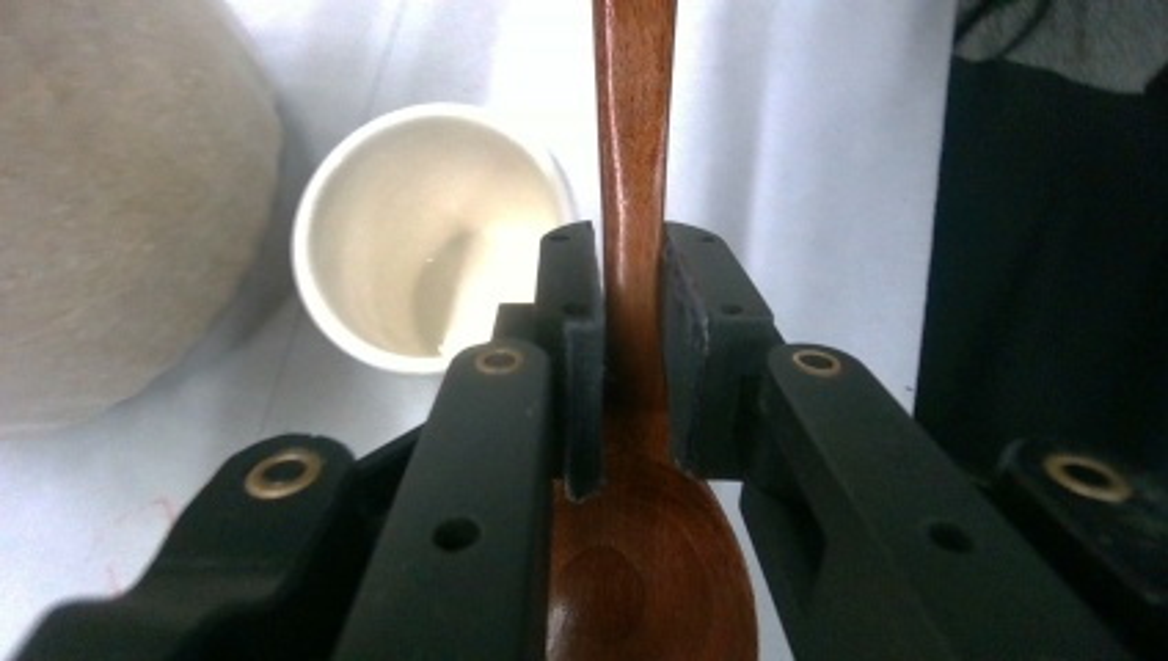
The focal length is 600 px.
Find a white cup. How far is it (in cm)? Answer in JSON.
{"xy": [436, 199], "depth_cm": 17.0}
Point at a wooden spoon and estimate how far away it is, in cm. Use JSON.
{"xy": [651, 585], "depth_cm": 9.7}
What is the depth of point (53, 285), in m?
0.13
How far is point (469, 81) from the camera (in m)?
0.22
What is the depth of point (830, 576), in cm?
6.1
